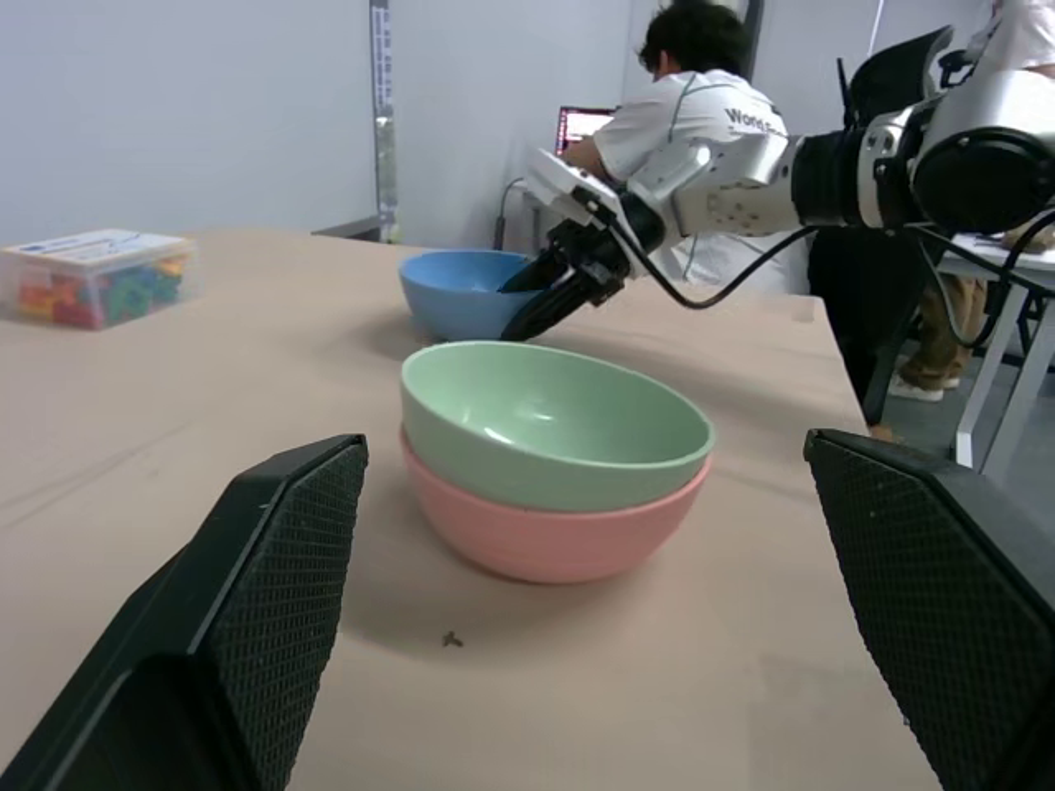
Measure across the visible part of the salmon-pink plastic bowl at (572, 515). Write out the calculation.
Physical span: about 9.8 cm
Edges: (419, 502), (677, 525)
Span in pixels = sqrt((677 - 419)^2 + (525 - 502)^2) = 259 px
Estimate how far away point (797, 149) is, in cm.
40.8
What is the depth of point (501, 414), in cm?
33.1
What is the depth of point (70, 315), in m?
0.52
